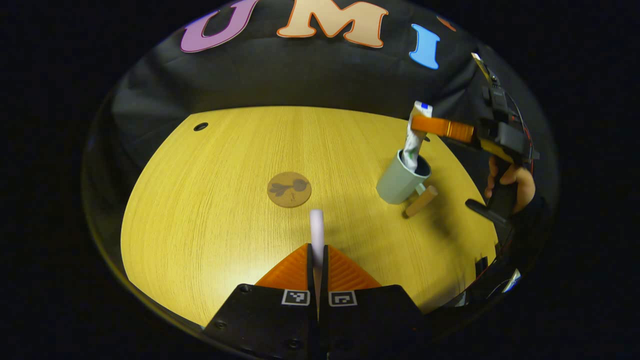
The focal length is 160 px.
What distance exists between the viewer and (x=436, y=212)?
0.308 metres

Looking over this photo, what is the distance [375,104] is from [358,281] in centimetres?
73.5

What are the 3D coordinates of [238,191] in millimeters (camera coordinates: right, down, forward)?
(-143, 19, 257)

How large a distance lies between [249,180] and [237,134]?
18.2 centimetres

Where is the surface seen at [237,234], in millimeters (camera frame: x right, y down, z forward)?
(-126, 90, 211)

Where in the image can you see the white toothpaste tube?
(414, 142)

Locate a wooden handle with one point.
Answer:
(421, 201)

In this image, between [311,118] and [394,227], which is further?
[311,118]

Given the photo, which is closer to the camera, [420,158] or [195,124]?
[420,158]

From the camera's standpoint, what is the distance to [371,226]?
26.0 centimetres

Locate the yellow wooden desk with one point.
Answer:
(225, 175)

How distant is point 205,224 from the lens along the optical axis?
8.07 inches

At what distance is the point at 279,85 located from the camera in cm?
46.8

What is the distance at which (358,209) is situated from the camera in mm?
280

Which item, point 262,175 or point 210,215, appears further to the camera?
point 262,175

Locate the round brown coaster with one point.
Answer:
(289,189)

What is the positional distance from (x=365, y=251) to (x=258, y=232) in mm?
173

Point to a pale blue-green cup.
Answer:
(400, 181)

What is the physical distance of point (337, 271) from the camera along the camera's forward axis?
0.319 ft

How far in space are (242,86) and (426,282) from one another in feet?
2.658

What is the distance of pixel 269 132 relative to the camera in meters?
0.381

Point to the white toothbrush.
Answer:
(316, 227)

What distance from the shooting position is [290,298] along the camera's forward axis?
60 mm
